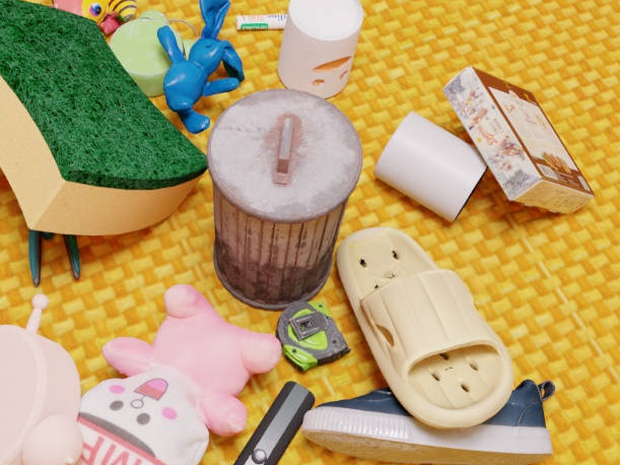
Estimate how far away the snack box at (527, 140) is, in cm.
97.1
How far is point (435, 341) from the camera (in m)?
0.804
